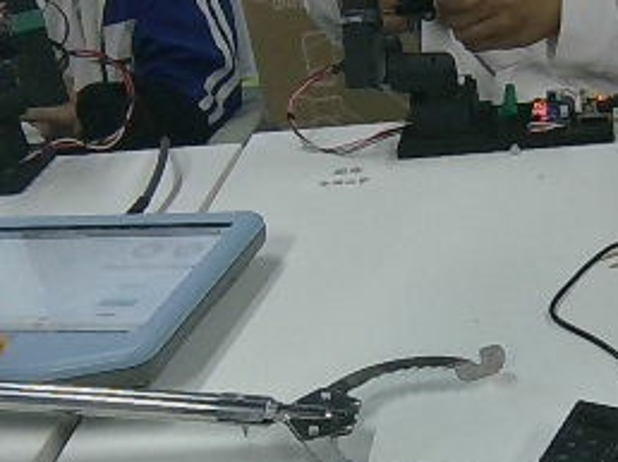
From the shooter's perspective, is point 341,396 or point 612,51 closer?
point 341,396

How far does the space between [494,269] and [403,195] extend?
0.162 metres

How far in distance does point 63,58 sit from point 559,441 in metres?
0.775

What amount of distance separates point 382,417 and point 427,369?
0.178 feet

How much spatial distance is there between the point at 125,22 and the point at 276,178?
0.490 m

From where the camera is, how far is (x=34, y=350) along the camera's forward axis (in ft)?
2.555

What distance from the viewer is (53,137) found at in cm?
119.9

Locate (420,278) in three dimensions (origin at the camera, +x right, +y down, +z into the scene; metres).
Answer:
(0.082, 0.035, 0.832)

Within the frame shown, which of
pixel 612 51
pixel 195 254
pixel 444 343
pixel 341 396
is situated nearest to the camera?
pixel 341 396

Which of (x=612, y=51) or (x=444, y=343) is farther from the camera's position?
(x=612, y=51)

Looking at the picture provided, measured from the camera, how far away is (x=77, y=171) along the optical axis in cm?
113.4

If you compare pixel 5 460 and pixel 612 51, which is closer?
pixel 5 460

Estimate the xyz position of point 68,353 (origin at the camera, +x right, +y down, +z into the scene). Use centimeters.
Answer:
(-15.8, 8.2, 76.7)

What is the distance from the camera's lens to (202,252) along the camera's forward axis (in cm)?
86.5

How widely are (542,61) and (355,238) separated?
0.394 m

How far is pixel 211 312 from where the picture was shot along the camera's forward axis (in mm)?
848

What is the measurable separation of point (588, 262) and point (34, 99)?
1.893 ft

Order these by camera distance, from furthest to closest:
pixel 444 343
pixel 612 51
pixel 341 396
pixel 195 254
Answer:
pixel 612 51
pixel 195 254
pixel 444 343
pixel 341 396

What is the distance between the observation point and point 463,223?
35.23 inches

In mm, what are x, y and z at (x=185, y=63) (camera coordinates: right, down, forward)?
(-144, -199, 1418)

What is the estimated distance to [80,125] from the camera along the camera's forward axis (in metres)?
1.205

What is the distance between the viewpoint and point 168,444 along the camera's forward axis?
0.710 meters

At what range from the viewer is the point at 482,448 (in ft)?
2.107
